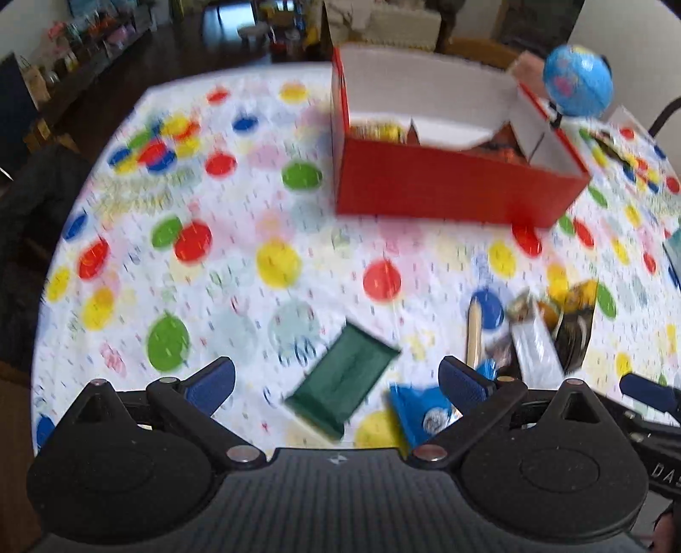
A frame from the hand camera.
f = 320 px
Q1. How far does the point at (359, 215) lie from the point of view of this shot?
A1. 12.5 inches

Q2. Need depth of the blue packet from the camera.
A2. 8.4 inches

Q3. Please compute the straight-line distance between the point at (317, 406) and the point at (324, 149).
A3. 11.6 inches

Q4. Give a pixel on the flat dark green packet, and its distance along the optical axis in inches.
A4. (345, 383), 9.4 inches

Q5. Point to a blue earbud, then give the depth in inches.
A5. not visible

